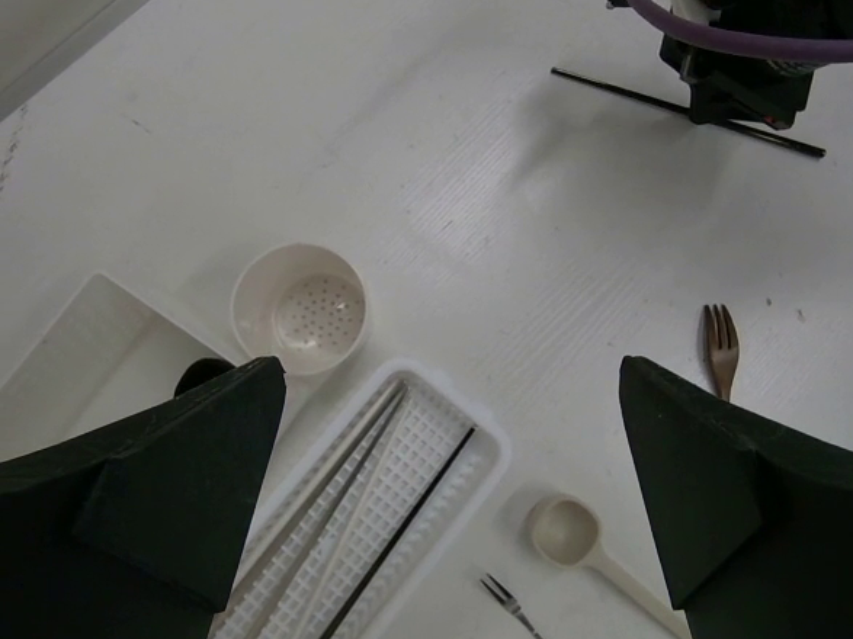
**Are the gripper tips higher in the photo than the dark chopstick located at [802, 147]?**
No

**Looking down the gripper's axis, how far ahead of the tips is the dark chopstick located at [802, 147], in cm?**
29.8 centimeters

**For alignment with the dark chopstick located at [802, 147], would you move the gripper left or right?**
Right

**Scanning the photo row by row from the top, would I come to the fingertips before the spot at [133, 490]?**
Yes

